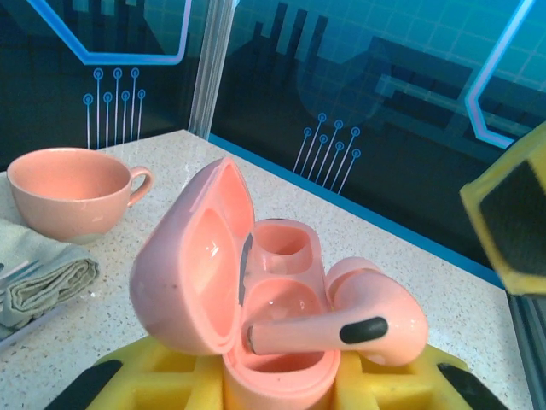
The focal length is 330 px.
What's the depth of the salmon-pink cup near (72, 192) in this frame?
A) 1247 mm B) 405 mm C) 711 mm
B
Quick one: how much further out is the folded grey cloth near (43, 278) than the salmon-pink stemmed earbud near (357, 319)?
A) 217 mm B) 395 mm C) 718 mm D) 1306 mm
A
camera to pixel (432, 260) distance pls
A) 1012 mm B) 569 mm
B
Say the depth of the hinged charging case near (213, 257).
A) 36 mm B) 222 mm C) 121 mm D) 66 mm
D
